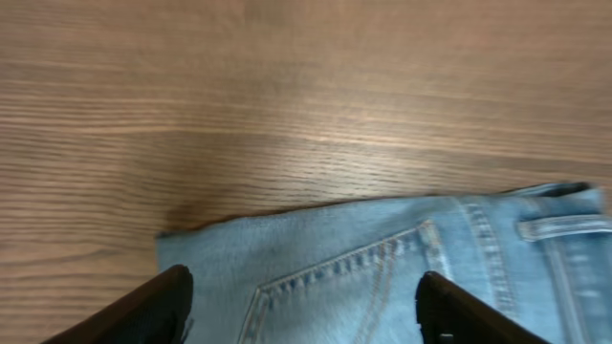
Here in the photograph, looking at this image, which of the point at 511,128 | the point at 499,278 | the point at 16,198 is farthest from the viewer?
the point at 511,128

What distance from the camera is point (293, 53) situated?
23.3 cm

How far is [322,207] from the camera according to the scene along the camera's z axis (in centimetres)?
22.8

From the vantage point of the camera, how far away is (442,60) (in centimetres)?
24.3

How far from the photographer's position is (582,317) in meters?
0.181

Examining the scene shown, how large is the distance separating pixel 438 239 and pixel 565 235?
75 mm

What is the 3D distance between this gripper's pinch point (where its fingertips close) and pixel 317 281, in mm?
116

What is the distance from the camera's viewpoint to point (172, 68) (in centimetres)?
22.5

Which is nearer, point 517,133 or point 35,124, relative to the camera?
point 35,124

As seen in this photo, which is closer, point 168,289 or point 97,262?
point 168,289

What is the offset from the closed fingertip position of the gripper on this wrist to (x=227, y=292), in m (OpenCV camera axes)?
(-0.051, 0.045, 0.108)

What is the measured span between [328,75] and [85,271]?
22.5cm

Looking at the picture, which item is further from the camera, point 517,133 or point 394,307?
point 517,133

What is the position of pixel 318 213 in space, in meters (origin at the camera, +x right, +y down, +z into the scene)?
(0.009, 0.029, 0.225)

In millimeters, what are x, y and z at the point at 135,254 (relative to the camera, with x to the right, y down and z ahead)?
(-122, 58, 219)

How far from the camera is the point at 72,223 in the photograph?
0.216 meters

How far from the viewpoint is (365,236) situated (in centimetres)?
21.1

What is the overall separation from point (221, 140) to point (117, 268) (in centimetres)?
11.7

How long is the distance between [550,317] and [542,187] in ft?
0.347

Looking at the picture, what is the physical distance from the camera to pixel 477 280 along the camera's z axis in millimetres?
192

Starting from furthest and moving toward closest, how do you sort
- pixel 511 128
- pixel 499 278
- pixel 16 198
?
pixel 511 128
pixel 16 198
pixel 499 278

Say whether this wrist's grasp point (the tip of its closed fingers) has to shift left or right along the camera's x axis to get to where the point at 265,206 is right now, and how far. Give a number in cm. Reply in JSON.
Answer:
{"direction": "left", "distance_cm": 3.0}

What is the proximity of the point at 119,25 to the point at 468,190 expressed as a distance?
0.289m

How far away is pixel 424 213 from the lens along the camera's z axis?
20.8 centimetres

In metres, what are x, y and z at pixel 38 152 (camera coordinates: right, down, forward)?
(-0.189, -0.015, 0.216)

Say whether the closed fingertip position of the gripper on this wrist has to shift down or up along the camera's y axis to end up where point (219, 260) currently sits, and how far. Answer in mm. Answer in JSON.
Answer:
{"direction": "down", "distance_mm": 26}

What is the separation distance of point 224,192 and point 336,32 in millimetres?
147
